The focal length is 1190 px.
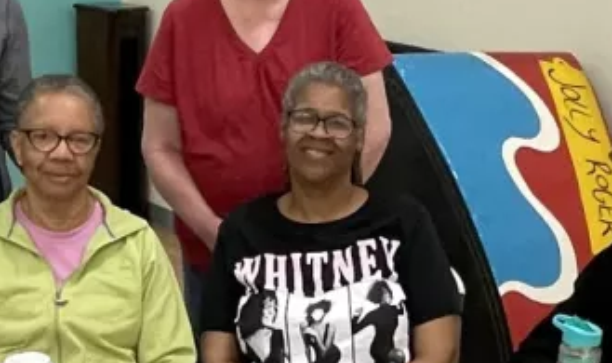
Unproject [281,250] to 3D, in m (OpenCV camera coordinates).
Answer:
(-0.04, 0.12, 2.10)

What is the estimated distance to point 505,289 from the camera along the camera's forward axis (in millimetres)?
3195

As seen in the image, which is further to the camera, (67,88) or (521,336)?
(521,336)

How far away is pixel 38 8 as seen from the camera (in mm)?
5360

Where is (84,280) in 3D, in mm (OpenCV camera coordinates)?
(-383, 170, 2047)

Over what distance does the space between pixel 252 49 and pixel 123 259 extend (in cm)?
58

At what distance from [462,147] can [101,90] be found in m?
2.42

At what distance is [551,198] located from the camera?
3.37 metres

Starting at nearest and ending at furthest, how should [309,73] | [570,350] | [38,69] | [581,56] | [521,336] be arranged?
[570,350] → [309,73] → [521,336] → [581,56] → [38,69]

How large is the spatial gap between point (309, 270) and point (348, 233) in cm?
10

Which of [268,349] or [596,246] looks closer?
[268,349]

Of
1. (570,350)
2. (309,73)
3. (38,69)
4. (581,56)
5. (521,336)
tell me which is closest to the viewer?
(570,350)

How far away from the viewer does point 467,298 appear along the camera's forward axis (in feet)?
10.3

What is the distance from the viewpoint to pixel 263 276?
2090mm

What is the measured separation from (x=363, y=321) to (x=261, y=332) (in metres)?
0.18

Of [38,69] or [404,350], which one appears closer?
[404,350]

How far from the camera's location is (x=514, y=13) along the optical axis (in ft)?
13.2

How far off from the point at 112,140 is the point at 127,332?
10.8 ft

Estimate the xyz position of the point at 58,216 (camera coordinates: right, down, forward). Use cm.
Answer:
(-43, 6, 207)

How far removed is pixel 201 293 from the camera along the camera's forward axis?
2.46m

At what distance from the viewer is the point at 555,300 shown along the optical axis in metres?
3.25

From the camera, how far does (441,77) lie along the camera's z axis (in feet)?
11.4

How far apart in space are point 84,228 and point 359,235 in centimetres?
49
